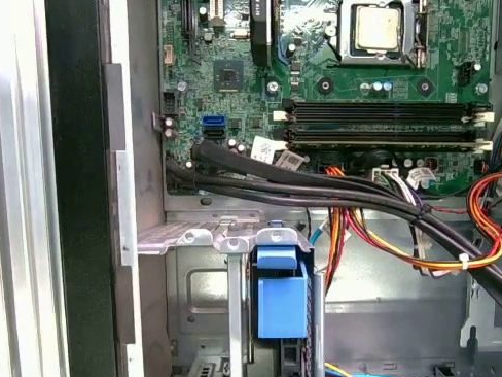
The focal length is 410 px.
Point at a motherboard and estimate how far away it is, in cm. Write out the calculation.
Location: (361, 78)
Edge pixels: (163, 89), (488, 89)
Apparent span = 488 - 163 = 325 px
Physical span ~ 24.1 cm
Distance from the camera = focal length * physical span / apparent span = 410 * 24.1 / 325 = 30.4 cm
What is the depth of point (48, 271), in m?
0.327
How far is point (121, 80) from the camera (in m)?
0.151
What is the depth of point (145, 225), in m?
0.263
